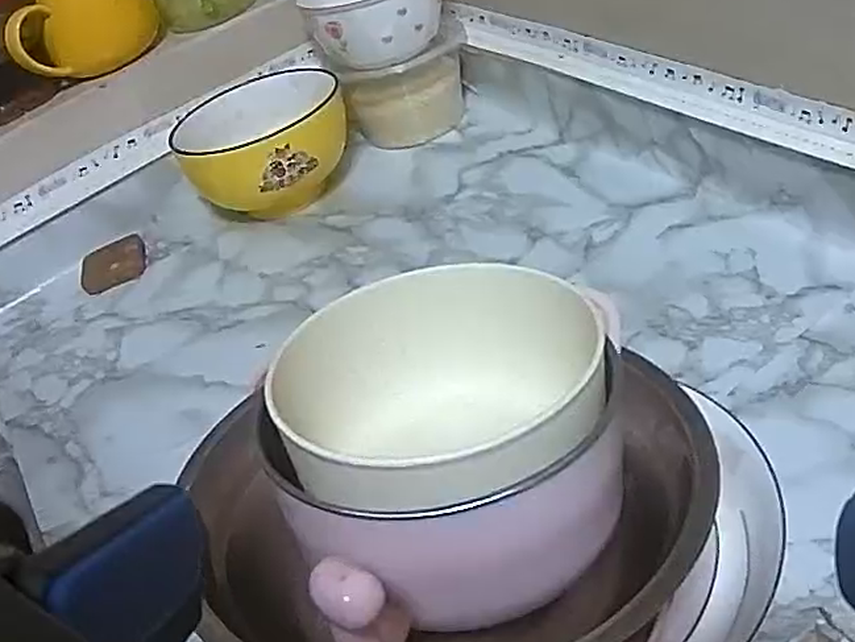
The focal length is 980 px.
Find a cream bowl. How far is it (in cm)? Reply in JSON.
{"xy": [430, 389], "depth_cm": 37.0}
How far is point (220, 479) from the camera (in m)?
0.350
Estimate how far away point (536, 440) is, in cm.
27.8
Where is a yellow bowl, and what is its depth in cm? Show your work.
Position in the image: (262, 145)
Edges: (186, 173), (346, 120)
Apparent size = sqrt((346 - 186)**2 + (173 - 120)**2) = 169 px
True size ~ 11.9 cm
Distance = focal length * true size / apparent size = 980 * 11.9 / 169 = 69.0 cm
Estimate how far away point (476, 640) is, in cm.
29.2
